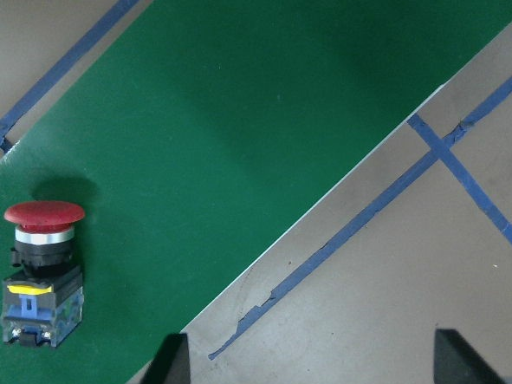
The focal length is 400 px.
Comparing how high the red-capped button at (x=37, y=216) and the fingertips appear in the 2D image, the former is higher.
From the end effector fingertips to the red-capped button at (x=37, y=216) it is 16.1 cm.
